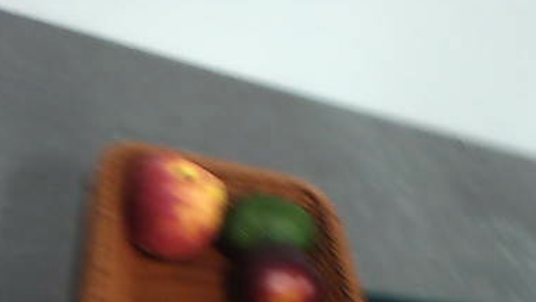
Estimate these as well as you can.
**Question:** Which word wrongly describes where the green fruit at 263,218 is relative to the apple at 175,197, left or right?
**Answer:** Left.

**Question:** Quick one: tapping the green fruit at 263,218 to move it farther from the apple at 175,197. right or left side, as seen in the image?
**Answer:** Left.

